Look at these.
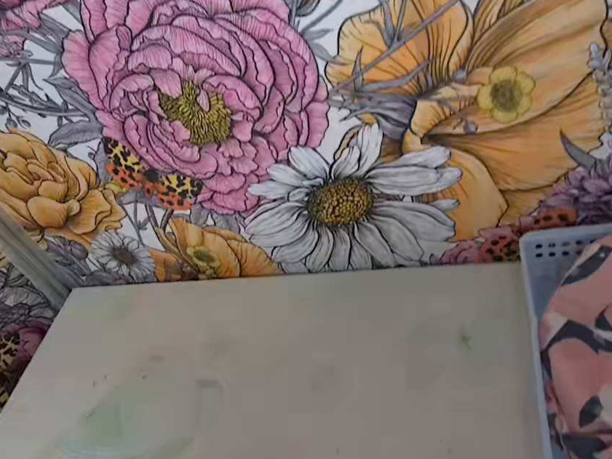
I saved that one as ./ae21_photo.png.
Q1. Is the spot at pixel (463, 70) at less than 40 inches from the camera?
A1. Yes.

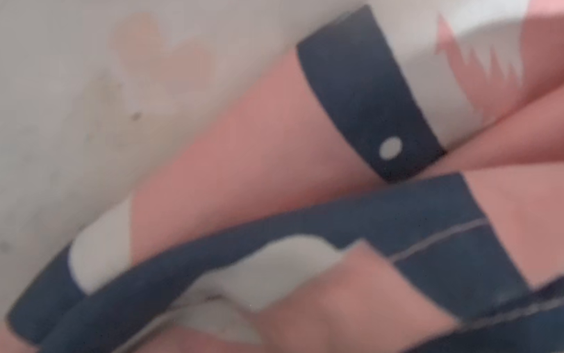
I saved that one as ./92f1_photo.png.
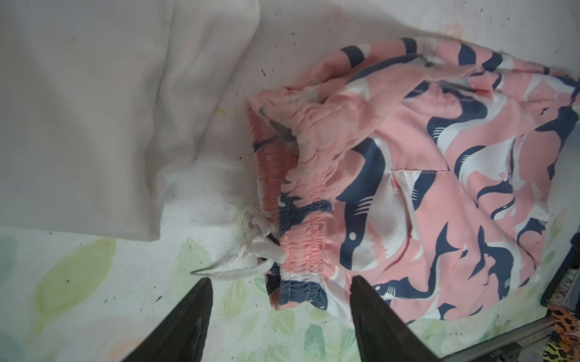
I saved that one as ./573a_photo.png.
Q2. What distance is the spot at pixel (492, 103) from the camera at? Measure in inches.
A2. Approx. 7.0 inches.

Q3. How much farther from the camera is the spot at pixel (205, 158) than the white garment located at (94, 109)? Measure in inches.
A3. Approx. 1.8 inches.

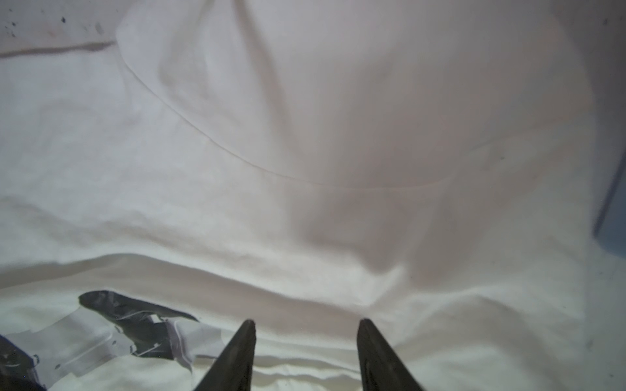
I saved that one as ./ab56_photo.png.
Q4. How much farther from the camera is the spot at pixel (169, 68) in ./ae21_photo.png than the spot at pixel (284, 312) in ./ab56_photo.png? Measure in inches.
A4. 18.6 inches.

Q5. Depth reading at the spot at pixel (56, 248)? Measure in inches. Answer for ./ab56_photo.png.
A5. Approx. 5.4 inches.

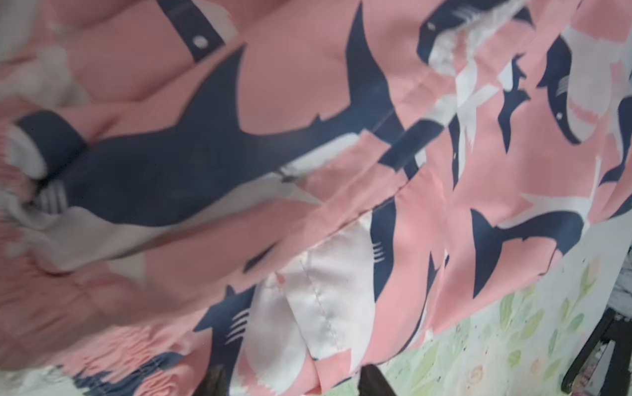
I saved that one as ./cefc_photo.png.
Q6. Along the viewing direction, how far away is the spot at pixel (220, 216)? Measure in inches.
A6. Approx. 4.3 inches.

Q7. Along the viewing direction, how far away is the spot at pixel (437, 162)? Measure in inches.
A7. Approx. 8.4 inches.

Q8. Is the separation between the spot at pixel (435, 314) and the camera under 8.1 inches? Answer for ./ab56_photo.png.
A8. Yes.

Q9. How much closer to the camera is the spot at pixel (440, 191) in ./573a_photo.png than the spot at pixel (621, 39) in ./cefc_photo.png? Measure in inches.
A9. 4.9 inches.

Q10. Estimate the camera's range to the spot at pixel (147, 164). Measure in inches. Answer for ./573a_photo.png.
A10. Approx. 4.2 inches.

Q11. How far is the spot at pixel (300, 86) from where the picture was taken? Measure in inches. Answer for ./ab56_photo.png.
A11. Approx. 4.3 inches.

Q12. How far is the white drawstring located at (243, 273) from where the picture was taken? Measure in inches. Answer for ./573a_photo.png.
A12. Approx. 6.2 inches.

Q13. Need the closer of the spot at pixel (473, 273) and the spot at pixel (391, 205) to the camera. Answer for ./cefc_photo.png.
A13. The spot at pixel (391, 205).

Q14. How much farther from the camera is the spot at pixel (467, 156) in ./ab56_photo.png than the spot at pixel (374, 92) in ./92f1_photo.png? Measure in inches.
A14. 1.2 inches.

